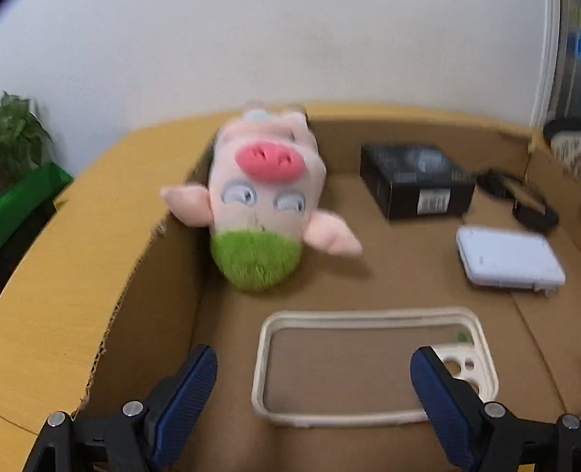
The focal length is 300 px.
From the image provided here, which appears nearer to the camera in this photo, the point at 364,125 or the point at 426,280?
the point at 426,280

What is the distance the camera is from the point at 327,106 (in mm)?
694

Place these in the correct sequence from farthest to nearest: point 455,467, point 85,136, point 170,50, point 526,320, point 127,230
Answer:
point 85,136 > point 170,50 > point 127,230 > point 526,320 > point 455,467

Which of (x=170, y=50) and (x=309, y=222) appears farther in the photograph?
(x=170, y=50)

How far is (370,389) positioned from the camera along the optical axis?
0.495ft

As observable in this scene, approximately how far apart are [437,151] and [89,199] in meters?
0.52

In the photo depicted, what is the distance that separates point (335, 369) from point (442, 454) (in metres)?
0.09

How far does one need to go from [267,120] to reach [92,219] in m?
0.30

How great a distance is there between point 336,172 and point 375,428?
0.29 metres

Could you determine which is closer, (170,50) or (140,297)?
(140,297)

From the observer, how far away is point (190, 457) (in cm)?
12.4

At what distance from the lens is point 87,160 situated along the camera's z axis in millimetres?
784

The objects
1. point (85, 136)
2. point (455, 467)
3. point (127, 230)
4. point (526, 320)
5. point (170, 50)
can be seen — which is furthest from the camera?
point (85, 136)

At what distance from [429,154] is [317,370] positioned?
0.27 meters

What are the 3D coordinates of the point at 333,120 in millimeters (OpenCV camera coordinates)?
(48, -137, 325)

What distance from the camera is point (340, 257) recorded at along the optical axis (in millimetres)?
243

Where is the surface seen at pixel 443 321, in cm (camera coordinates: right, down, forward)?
(10.7, 5.9, 17.9)

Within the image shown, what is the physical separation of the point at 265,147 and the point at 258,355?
132 mm

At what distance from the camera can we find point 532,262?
18.8 centimetres

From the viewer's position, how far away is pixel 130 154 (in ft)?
1.84

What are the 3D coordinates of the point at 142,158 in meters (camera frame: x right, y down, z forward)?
(-0.297, -0.161, 0.522)

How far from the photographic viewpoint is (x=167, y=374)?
0.14m

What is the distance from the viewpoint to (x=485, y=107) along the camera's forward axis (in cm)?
70.8
